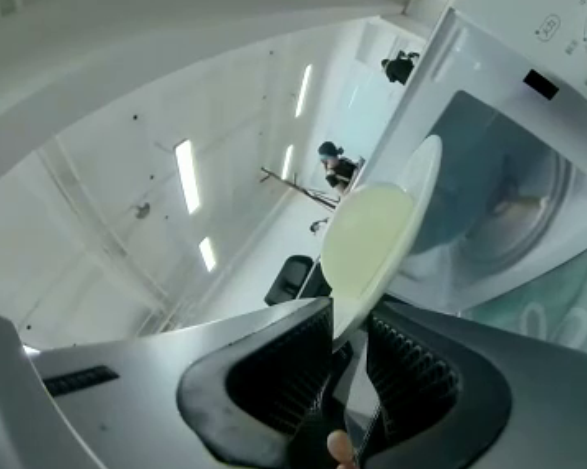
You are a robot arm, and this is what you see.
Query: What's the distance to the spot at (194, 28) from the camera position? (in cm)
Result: That's 112.0 cm.
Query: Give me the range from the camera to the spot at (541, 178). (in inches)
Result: 7.9 in.
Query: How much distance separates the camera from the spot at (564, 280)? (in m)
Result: 0.174 m.
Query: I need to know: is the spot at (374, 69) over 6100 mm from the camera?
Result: No.
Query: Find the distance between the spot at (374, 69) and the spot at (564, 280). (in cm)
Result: Best guess: 516.4 cm.
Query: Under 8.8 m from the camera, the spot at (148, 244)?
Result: Yes.
